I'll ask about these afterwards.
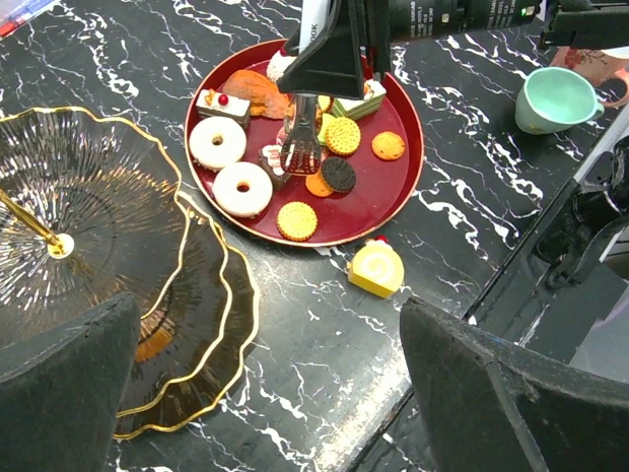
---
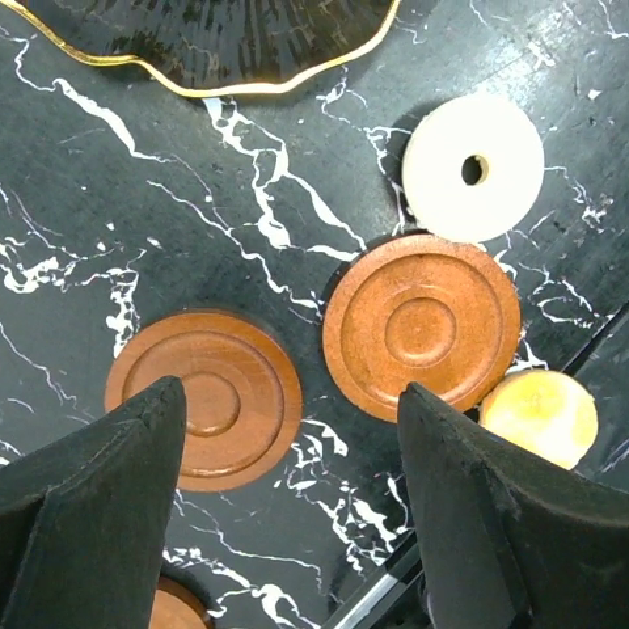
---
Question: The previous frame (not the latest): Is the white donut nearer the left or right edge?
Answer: left

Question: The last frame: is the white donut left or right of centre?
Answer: right

